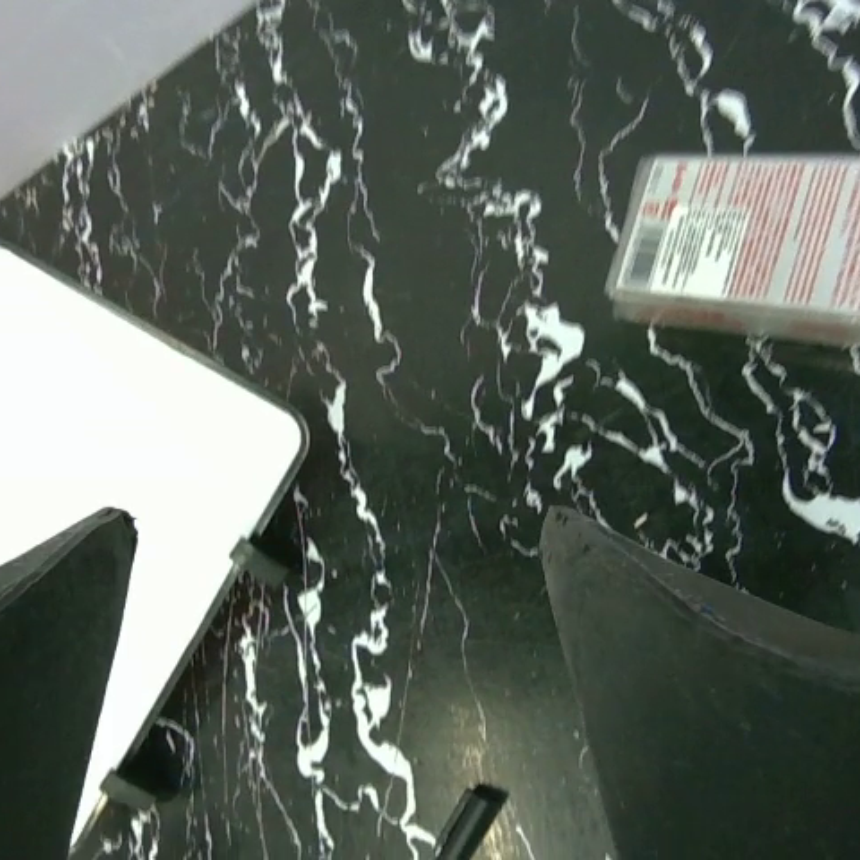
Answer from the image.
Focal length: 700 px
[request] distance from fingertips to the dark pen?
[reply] 22.5 centimeters
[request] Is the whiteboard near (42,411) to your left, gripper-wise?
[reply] Yep
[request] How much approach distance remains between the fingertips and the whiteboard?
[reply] 17.0 centimeters
